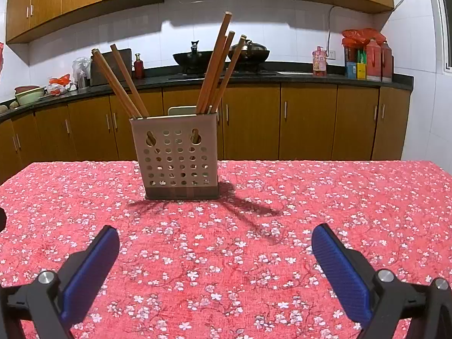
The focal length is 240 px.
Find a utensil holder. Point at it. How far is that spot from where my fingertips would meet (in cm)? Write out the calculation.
Where the fingertips would meet: pixel (218, 227), depth ≈ 12.9 cm
Utensil holder: pixel (177, 167), depth ≈ 36.8 cm
Forward = object depth − fingertip depth = 36.8 − 12.9 = 23.9 cm
Right of the fingertips ≈ -6.2 cm
Down from the fingertips ≈ -2.9 cm
Distance = √(forward² + right² + down²) = √(23.9² + (-6.2)² + (-2.9)²) = 24.9 cm
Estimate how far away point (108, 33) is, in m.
1.75
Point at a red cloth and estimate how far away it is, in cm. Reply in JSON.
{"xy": [216, 305], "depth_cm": 20.2}
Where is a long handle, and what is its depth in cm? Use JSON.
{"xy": [137, 99], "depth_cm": 31.4}
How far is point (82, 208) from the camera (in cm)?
36.3
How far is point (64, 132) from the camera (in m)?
1.52
